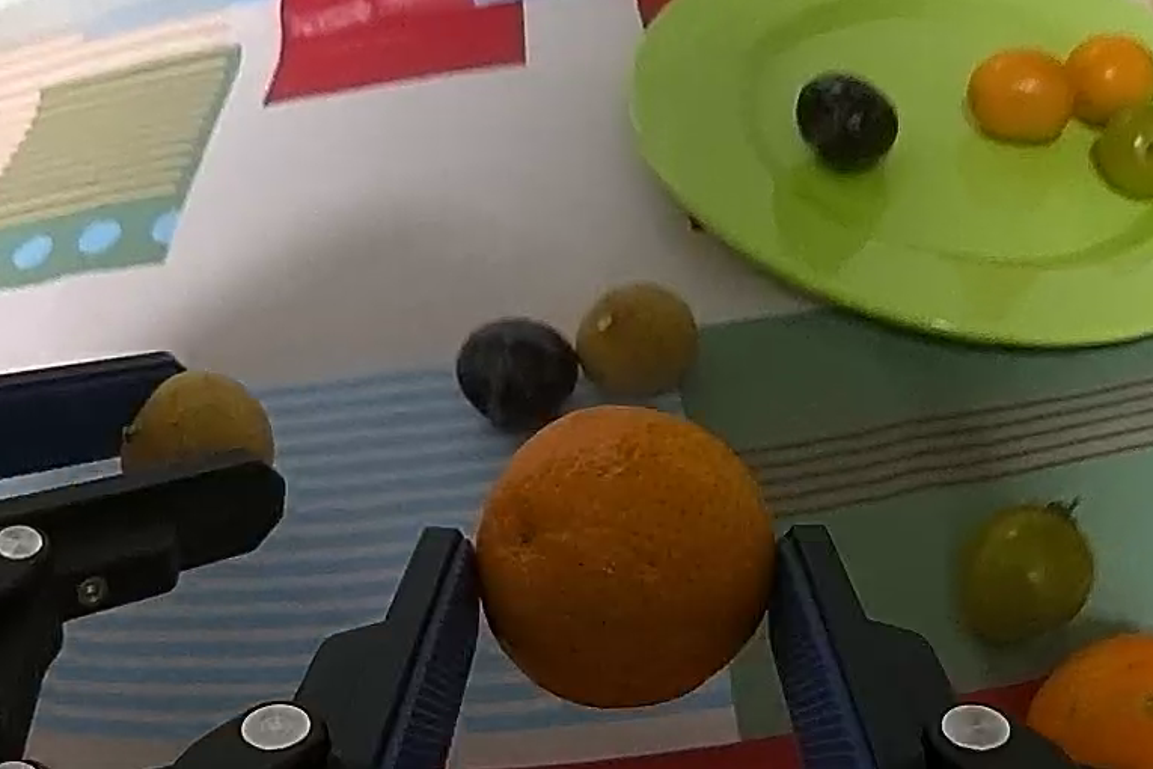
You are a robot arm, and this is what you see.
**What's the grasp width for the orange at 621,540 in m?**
0.036

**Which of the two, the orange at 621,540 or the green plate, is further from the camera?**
green plate

